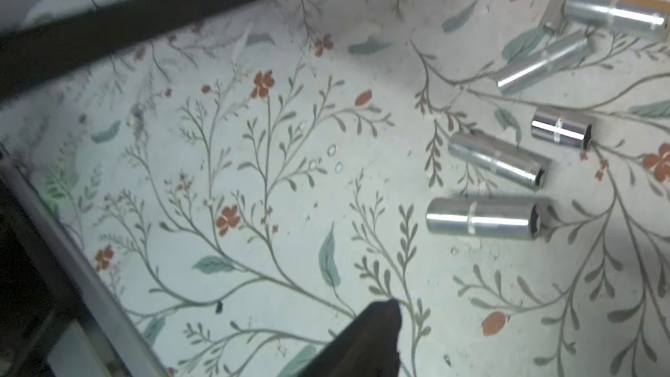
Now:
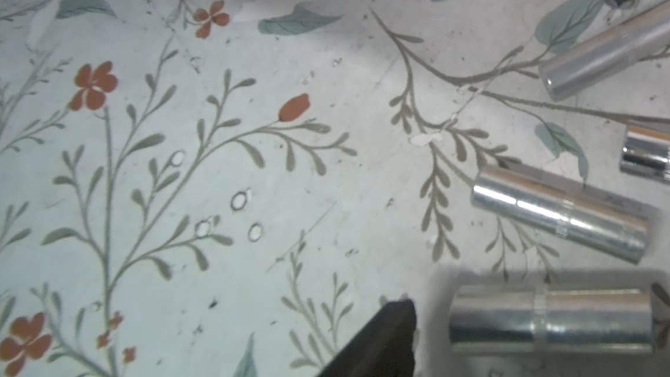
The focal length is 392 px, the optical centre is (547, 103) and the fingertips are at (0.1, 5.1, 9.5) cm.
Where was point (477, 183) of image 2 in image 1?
[451, 140]
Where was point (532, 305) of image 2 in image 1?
[469, 206]
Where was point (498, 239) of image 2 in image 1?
[465, 176]
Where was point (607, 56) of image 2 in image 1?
[533, 67]
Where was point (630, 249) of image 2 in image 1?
[528, 180]
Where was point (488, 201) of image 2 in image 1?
[455, 151]
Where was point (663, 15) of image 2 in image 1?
[568, 41]
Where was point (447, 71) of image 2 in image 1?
[448, 77]
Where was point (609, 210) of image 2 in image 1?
[521, 158]
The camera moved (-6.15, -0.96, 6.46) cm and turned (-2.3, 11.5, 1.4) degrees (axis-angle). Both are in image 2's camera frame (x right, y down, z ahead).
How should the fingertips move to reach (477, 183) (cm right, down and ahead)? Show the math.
In image 1: (451, 140)
Lens distortion: small
Without the rotation = (451, 140) rotated by (2.3, -11.5, -1.4) degrees = (363, 130)
Shift in x = 363 − 477 = -114 px
Pixels from centre = 363 − 547 = -184 px
Depth = (focal length × move right − pixels from centre × move ahead) ÷ shift = (392 × (-6.15) − (-184) × 6.46) ÷ (-114) = (-2410.8 − (-1188.64)) ÷ (-114) = -1222.16 ÷ (-114) = 10.7 cm
Right of the camera ≈ -1.9 cm
Down from the camera ≈ 2.0 cm
Offset = (right, down, depth) − fingertips = (-1.9, 2.0, 10.7) − (0.1, 5.1, 9.5) = (-2.0, -3.1, 1.2) cm
Is that point where the fingertips would close? no
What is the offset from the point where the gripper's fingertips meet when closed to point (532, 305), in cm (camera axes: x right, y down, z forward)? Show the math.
In image 1: (469, 206)
Lens distortion: small
Without the rotation = (469, 206) rotated by (2.3, -11.5, -1.4) degrees = (386, 198)
Shift in x = 386 − 532 = -146 px
Pixels from centre = 386 − 547 = -161 px
Depth = (focal length × move right − pixels from centre × move ahead) ÷ shift = (392 × (-6.15) − (-161) × 6.46) ÷ (-146) = (-2410.8 − (-1040.06)) ÷ (-146) = -1370.74 ÷ (-146) = 9.4 cm
Right of the camera ≈ -0.4 cm
Down from the camera ≈ 4.5 cm
Offset = (right, down, depth) − fingertips = (-0.4, 4.5, 9.4) − (0.1, 5.1, 9.5) = (-0.5, -0.6, -0.1) cm
Is that point where the fingertips would close? yes
